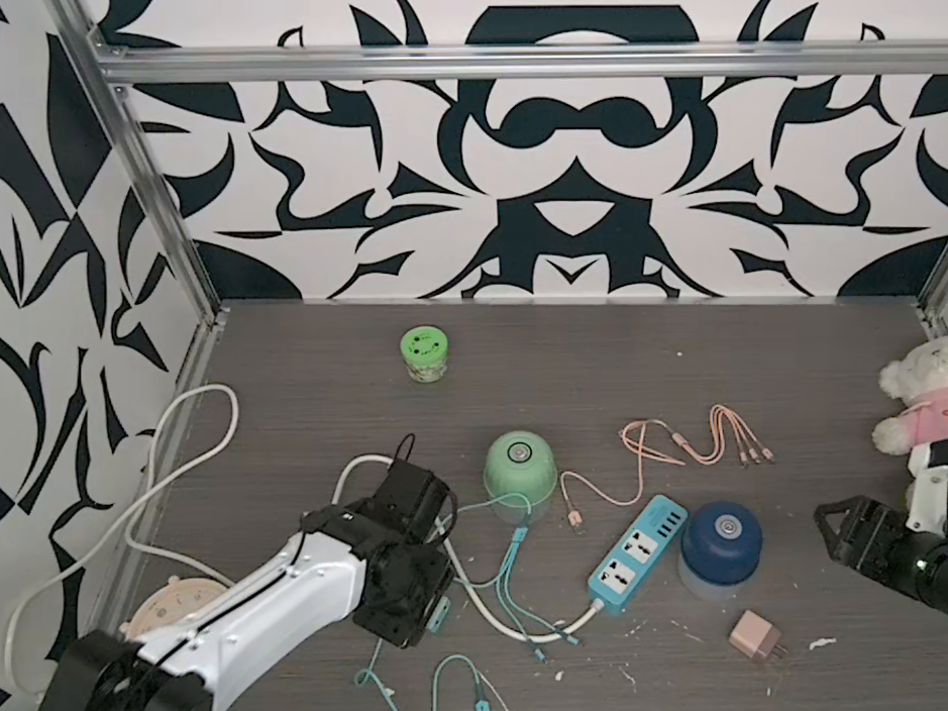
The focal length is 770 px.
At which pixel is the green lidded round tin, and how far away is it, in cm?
(425, 350), 109.9 cm
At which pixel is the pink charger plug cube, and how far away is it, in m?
(754, 635), 0.865 m
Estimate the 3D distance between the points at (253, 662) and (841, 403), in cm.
86.5
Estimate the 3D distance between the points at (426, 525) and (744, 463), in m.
0.491
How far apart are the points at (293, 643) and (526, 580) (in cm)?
41.6
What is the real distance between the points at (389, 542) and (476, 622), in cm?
29.0
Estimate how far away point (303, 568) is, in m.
0.570
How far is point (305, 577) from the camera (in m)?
0.560
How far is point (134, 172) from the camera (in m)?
1.029
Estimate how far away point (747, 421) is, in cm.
107.5
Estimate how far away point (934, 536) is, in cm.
66.7
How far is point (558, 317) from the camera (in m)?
1.221
